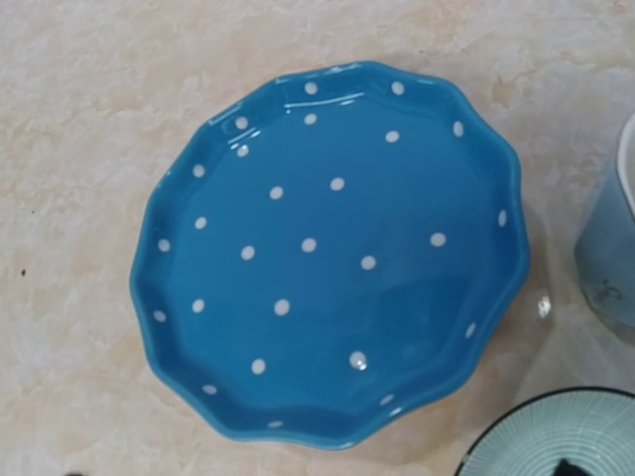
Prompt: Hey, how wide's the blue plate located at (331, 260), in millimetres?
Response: 193

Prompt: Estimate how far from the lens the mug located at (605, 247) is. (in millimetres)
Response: 180

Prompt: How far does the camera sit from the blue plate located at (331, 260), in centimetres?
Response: 23.7

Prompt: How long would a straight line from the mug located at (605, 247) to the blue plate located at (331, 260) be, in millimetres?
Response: 119

